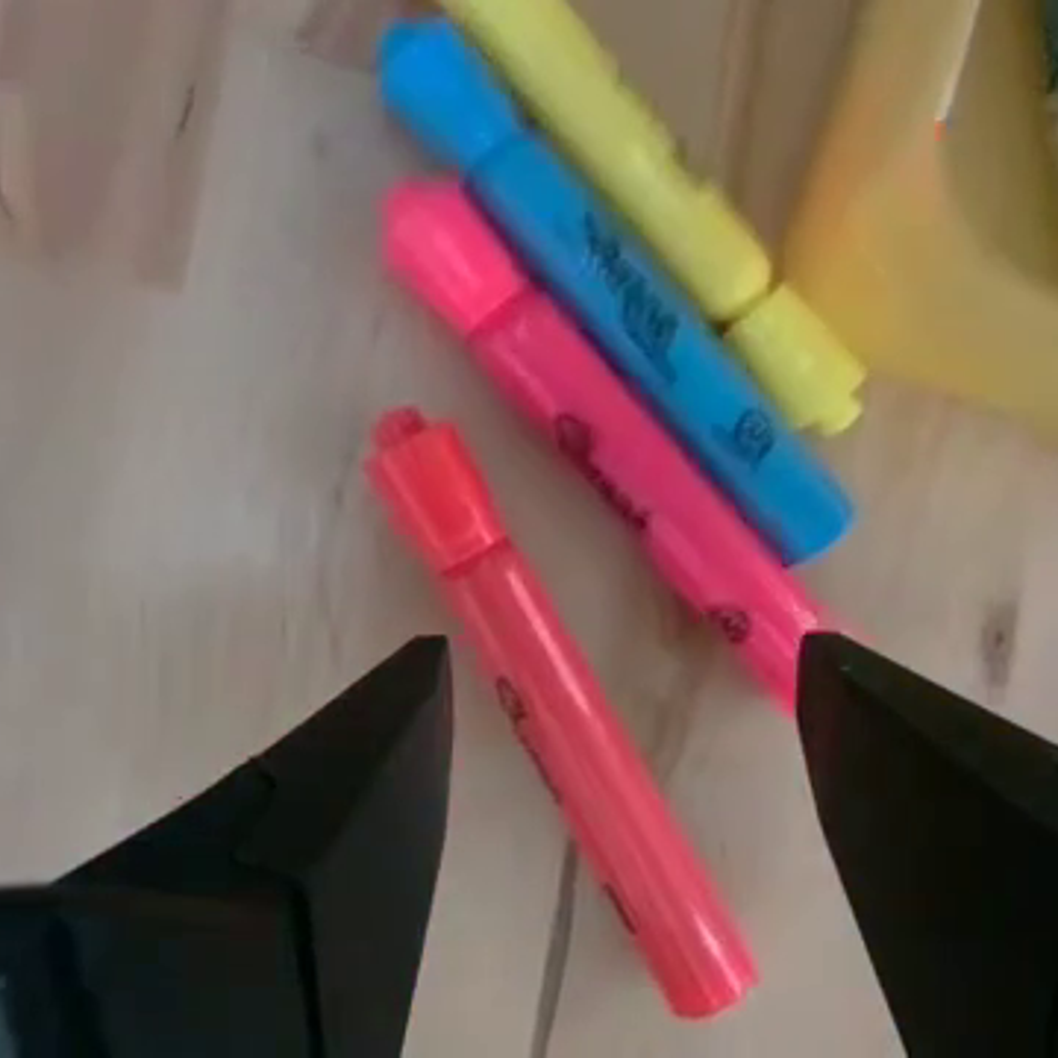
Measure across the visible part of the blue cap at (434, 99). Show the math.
Actual span ≈ 1.7 cm
Opposite edges: (405, 125), (480, 59)
Span in the image = √((480 - 405)² + (125 - 59)²) = 100 px
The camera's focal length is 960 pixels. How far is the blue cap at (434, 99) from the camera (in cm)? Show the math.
Distance from the camera = focal length · actual span / span in the image = 960 · 1.7 / 100 = 16.3 cm
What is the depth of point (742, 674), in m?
0.19
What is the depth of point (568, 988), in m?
0.18
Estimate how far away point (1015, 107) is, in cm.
19.8
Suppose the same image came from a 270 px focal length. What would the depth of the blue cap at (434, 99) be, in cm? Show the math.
Distance from the camera = focal length · actual span / span in the image = 270 · 1.7 / 100 = 4.6 cm
